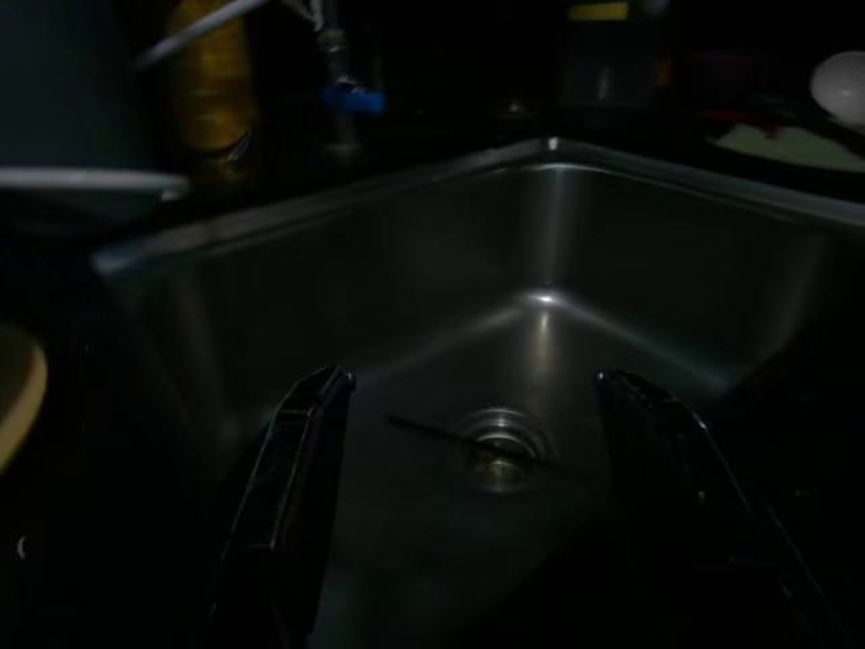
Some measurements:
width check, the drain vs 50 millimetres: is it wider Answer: yep
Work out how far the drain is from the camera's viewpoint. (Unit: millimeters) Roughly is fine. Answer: 523
